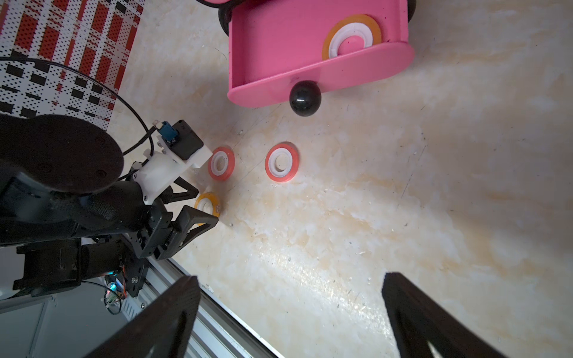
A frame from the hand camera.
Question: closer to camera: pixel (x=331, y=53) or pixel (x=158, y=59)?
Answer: pixel (x=331, y=53)

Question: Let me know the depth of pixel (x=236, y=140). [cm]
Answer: 34.4 cm

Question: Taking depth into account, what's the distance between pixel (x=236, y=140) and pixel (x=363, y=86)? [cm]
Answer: 21.1 cm

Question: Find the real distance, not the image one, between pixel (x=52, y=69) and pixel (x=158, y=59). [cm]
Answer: 25.4 cm

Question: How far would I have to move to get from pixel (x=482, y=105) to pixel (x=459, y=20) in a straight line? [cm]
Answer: 9.6 cm

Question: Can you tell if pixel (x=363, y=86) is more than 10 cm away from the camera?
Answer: yes

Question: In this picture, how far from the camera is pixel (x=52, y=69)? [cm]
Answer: 48.6 cm

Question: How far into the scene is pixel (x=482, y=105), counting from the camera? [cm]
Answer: 20.1 cm

